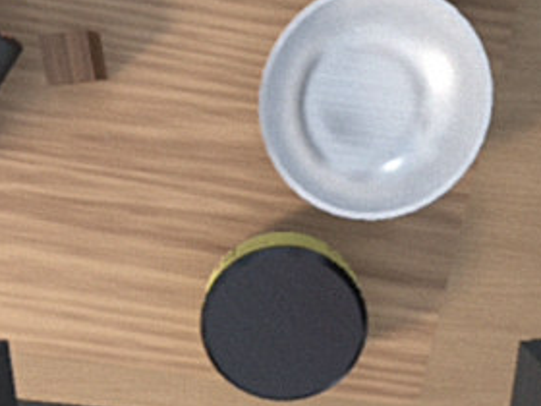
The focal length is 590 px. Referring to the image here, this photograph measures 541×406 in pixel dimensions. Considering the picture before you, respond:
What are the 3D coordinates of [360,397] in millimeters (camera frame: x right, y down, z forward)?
(52, 113, 336)

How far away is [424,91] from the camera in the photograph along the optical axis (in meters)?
0.296

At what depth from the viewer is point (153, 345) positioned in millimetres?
329

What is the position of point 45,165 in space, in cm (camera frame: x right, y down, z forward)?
(-11.8, -2.0, 30.8)

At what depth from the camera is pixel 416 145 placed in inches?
11.78

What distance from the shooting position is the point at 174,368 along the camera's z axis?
33.2cm

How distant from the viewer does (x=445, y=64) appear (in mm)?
285

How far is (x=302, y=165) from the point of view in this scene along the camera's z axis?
292mm

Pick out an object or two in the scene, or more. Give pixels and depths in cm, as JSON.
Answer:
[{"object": "can", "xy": [283, 318], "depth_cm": 28.9}, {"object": "bowl", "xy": [375, 99], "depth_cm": 29.7}, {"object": "cube", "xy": [72, 57], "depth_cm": 27.5}]

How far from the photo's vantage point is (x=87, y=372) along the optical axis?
333mm

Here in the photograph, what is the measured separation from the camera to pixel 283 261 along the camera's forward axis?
0.927 ft
